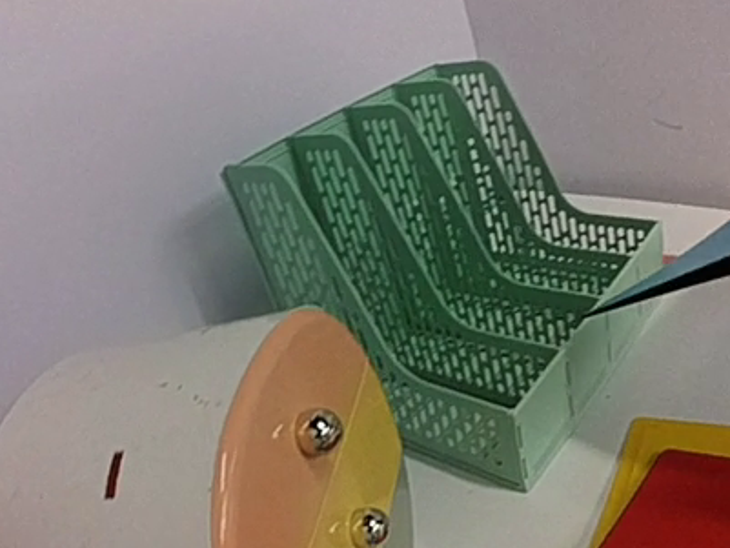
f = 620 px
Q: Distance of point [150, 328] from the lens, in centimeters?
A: 61.7 cm
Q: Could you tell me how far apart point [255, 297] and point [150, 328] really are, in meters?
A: 0.139 m
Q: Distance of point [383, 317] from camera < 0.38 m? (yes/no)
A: no
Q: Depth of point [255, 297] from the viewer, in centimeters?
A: 71.3 cm
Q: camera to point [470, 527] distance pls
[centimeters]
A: 45.5 cm
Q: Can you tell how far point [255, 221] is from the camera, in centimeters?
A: 53.1 cm
